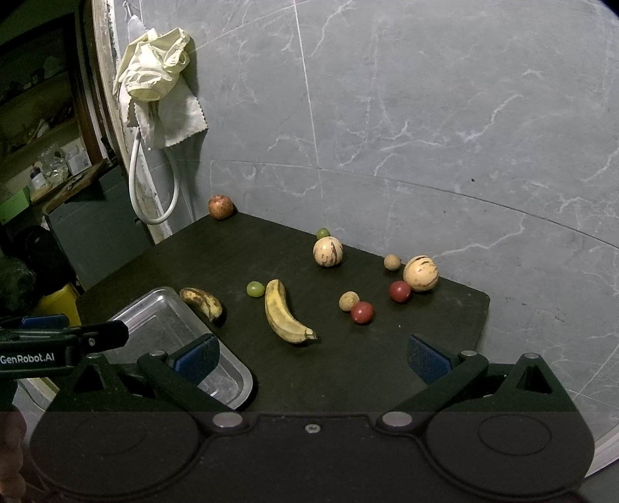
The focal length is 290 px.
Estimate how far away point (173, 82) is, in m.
0.53
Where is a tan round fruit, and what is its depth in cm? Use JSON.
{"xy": [420, 271], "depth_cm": 39.2}
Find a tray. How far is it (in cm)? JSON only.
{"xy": [159, 322], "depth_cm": 43.2}
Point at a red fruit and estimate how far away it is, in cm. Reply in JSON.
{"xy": [362, 311], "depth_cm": 37.6}
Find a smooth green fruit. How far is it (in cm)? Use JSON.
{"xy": [254, 289], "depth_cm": 45.0}
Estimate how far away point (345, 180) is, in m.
0.47
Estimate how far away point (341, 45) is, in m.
0.33
